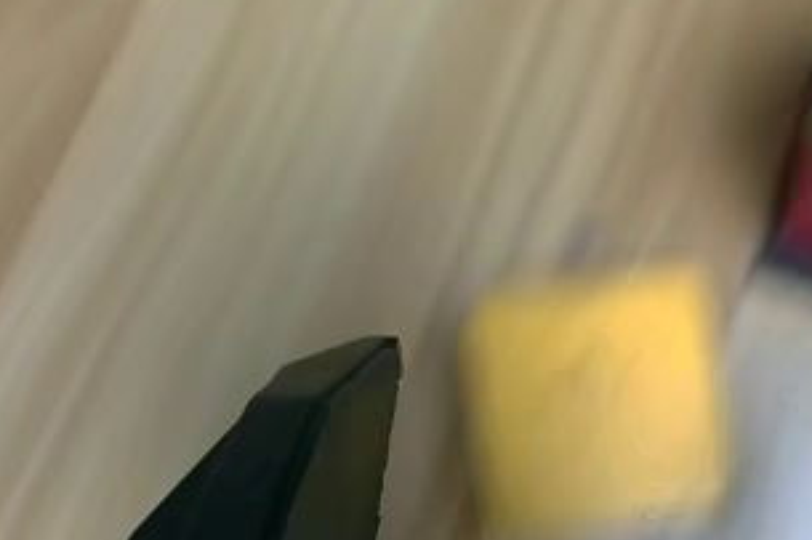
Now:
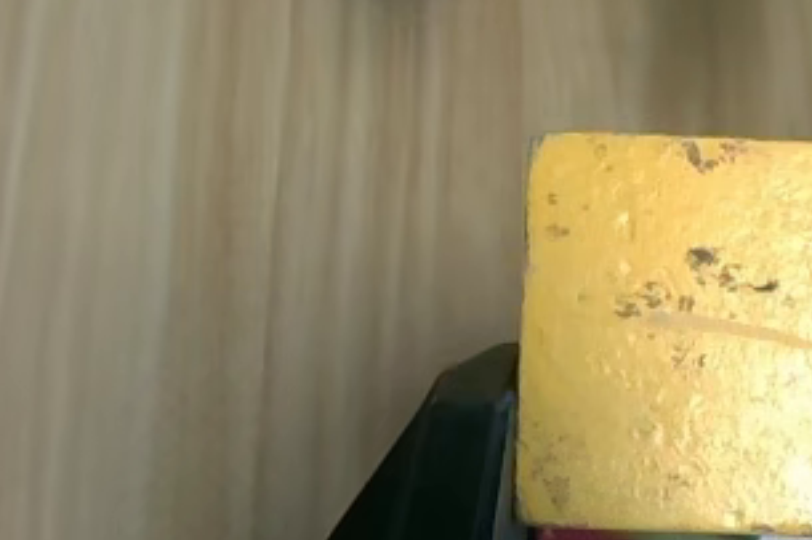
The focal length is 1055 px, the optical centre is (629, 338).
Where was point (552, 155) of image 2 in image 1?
moved
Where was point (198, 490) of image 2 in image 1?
[447, 65]
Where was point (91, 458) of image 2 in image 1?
[355, 1]
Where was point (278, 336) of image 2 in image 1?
out of view
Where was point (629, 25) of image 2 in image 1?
out of view
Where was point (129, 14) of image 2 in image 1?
out of view
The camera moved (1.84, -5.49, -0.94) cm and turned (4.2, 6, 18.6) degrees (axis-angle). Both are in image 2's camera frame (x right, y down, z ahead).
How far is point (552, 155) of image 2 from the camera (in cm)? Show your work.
Match in image 1: it moved, so can't triangulate
Depth ≈ 11.3 cm
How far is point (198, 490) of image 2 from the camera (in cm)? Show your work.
Match in image 1: (447, 65)
Lens distortion: small
With the camera's turn undone = (447, 65) rotated by (-4.2, -6, -18.6) degrees = (269, 229)
Shift in y = 229 - 490 = -261 px
Pixels from centre = 229 - 338 = -109 px
Depth = (focal length · move down - pixels from centre · move ahead) / shift = (1055 · (-5.49) - (-109) · (-0.94)) / (-261) = (-5791.95 - 102.46) / (-261) = -5894.41 / (-261) = 22.6 cm
